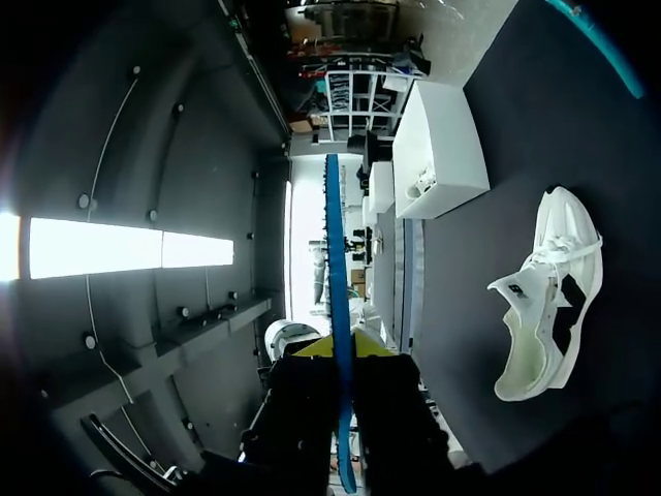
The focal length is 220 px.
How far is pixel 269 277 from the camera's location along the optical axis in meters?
4.881

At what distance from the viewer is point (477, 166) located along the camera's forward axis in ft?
1.260

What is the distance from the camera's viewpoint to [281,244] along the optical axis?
4.839 m

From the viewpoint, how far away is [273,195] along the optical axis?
15.729 ft

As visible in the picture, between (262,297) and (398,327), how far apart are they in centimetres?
427.9

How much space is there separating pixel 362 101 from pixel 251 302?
4.818 m

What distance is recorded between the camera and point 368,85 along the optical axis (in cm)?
316.5

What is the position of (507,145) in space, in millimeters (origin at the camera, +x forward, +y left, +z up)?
(298, -318, 215)

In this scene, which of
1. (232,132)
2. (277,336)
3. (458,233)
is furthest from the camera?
(232,132)

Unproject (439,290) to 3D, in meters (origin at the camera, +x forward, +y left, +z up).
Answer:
(0.704, -0.327, -0.128)

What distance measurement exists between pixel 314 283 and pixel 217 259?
4.052 feet

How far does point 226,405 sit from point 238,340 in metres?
1.436

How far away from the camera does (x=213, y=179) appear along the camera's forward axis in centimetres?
302.4

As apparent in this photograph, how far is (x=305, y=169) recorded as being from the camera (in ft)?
15.841

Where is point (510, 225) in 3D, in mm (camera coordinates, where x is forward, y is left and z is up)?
(329, -318, 55)

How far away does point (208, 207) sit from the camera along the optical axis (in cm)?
299.2

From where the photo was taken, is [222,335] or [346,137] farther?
[346,137]

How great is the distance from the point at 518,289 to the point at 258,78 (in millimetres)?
4441

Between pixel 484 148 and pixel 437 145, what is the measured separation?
0.130m

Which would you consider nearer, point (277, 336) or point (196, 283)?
point (277, 336)

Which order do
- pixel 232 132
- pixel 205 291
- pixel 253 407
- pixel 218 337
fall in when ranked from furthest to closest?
pixel 253 407 > pixel 232 132 > pixel 205 291 > pixel 218 337

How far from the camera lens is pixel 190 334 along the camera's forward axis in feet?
6.965
